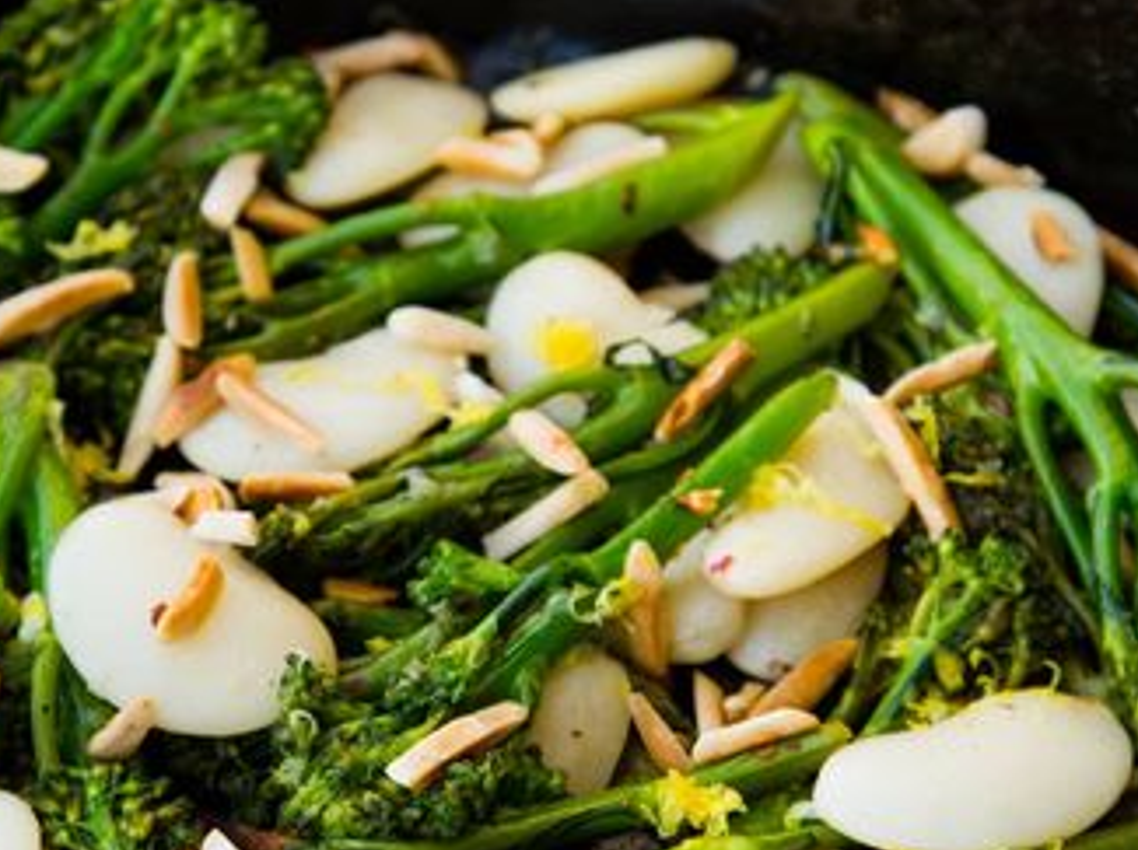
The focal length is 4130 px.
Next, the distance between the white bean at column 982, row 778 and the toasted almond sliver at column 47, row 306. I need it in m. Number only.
0.137
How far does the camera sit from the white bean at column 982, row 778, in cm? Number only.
45.6
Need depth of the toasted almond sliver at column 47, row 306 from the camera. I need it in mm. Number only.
520
